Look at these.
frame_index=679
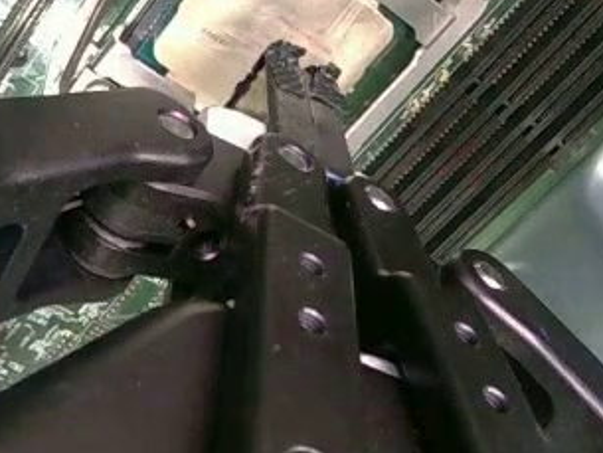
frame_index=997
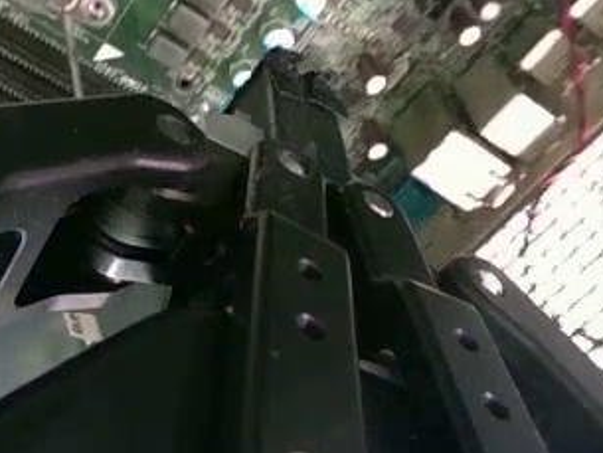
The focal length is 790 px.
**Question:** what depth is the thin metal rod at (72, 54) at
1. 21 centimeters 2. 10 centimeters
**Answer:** 1

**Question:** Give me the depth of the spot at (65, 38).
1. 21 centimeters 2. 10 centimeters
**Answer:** 1

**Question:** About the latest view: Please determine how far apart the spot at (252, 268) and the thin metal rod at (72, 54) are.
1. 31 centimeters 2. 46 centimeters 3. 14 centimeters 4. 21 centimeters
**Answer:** 3

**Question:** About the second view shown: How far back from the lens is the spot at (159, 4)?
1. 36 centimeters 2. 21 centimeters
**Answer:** 2

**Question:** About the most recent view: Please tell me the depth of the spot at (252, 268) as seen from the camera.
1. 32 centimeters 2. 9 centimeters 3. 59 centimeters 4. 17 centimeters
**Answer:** 2

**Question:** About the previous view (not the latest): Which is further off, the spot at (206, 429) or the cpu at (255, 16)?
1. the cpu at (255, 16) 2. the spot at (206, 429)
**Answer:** 1

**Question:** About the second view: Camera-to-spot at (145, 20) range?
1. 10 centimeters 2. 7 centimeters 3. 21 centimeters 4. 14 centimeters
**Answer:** 3

